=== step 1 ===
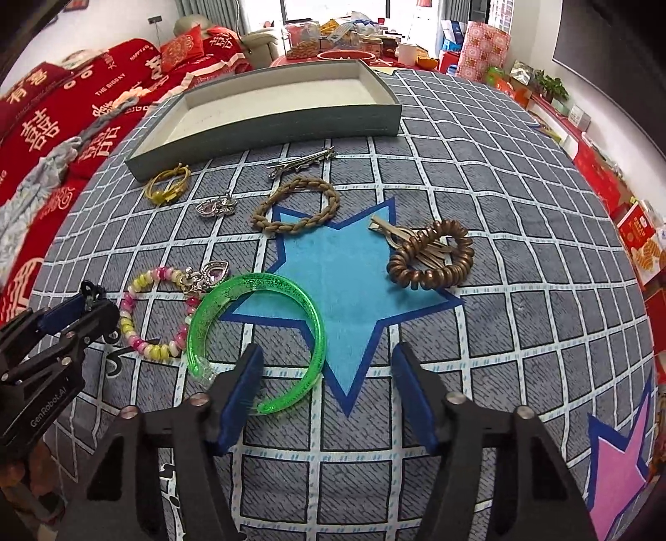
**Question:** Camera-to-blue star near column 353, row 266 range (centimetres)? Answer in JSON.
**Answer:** {"estimate_cm": 14.9}

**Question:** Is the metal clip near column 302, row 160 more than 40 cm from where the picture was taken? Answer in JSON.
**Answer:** {"estimate": false}

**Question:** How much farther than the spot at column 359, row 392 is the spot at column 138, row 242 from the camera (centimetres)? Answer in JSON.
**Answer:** {"estimate_cm": 5.8}

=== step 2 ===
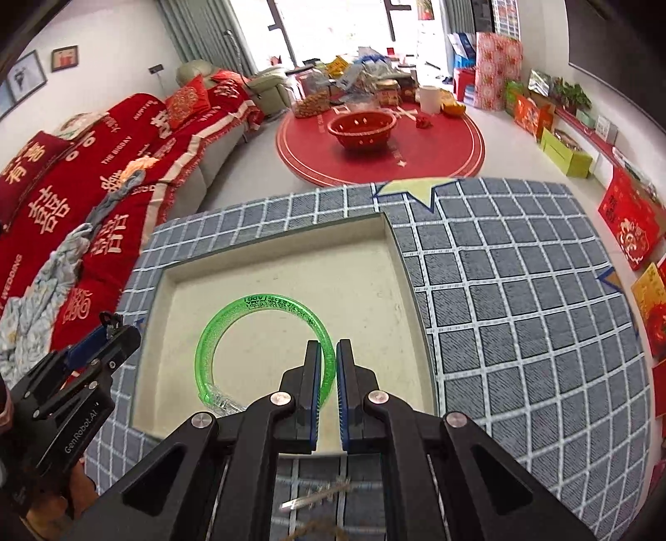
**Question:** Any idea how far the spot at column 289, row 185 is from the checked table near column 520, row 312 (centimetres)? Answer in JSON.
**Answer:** {"estimate_cm": 134.4}

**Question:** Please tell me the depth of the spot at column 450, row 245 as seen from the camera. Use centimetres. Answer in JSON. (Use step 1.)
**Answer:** {"estimate_cm": 15.2}

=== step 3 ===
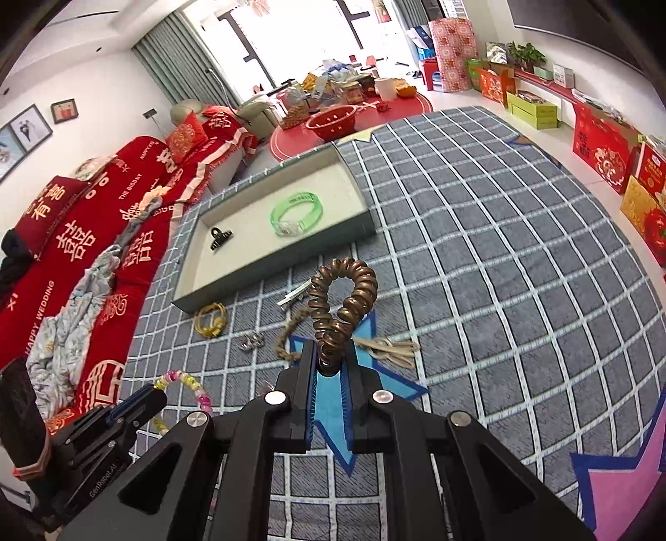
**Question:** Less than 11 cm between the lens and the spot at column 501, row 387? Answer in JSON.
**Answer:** {"estimate": false}

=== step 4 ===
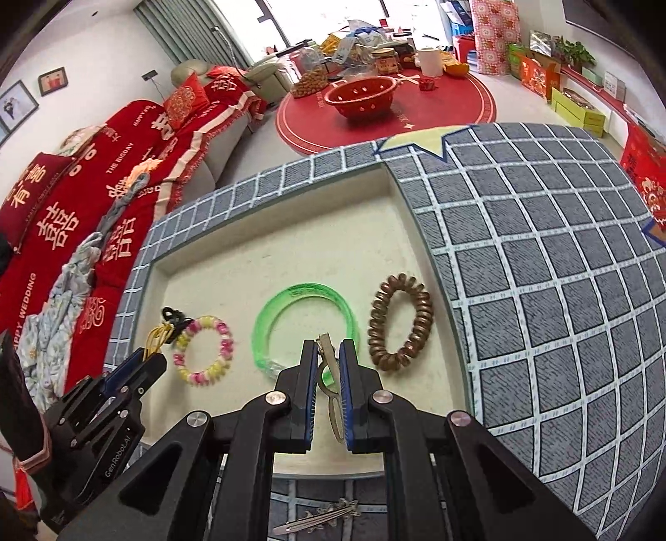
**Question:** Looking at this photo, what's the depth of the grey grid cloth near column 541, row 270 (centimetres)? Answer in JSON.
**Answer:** {"estimate_cm": 13.5}

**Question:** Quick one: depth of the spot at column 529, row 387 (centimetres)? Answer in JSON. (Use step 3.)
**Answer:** {"estimate_cm": 13.3}

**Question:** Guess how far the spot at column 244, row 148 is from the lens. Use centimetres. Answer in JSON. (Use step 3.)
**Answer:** {"estimate_cm": 203.1}

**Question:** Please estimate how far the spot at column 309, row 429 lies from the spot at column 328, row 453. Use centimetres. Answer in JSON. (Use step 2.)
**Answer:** {"estimate_cm": 10.9}

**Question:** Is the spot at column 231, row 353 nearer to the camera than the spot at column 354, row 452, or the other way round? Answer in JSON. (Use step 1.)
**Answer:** {"estimate": "spot at column 354, row 452"}

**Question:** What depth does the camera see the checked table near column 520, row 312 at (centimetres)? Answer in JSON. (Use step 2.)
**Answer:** {"estimate_cm": 19.1}

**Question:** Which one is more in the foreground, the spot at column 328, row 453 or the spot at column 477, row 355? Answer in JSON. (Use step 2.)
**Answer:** {"estimate": "spot at column 328, row 453"}

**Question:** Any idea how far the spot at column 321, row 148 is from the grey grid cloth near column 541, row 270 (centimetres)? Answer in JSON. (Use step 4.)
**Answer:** {"estimate_cm": 51.1}

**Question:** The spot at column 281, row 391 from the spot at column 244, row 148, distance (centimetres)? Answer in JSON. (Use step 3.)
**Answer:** {"estimate_cm": 245.3}

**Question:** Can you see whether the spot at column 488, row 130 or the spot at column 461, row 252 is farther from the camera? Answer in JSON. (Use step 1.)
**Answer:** {"estimate": "spot at column 488, row 130"}

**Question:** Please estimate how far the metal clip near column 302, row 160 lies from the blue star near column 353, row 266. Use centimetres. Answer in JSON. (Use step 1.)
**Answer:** {"estimate_cm": 10.4}

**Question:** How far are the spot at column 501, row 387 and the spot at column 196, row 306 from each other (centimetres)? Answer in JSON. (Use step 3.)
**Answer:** {"estimate_cm": 36.1}

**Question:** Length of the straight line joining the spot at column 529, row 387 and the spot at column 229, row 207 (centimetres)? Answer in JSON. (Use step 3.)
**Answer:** {"estimate_cm": 50.1}

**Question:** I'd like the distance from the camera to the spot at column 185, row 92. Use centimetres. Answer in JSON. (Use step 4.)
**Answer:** {"estimate_cm": 129.5}

